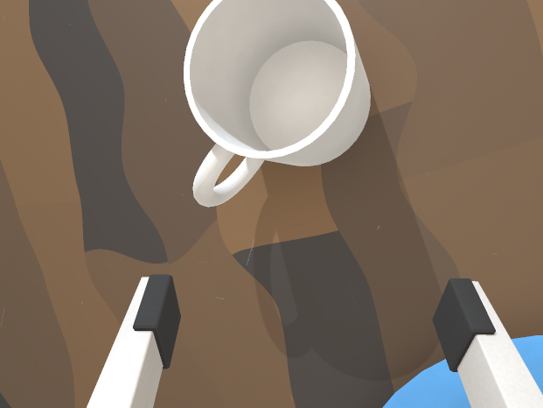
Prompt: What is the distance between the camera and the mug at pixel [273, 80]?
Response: Depth: 242 millimetres.

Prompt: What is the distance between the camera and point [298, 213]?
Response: Depth: 245 millimetres.

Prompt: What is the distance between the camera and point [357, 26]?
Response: Depth: 229 millimetres.

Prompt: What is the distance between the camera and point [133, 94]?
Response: Depth: 277 millimetres.

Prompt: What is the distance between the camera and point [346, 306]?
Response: Depth: 238 millimetres.

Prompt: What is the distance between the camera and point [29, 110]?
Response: Depth: 305 millimetres.

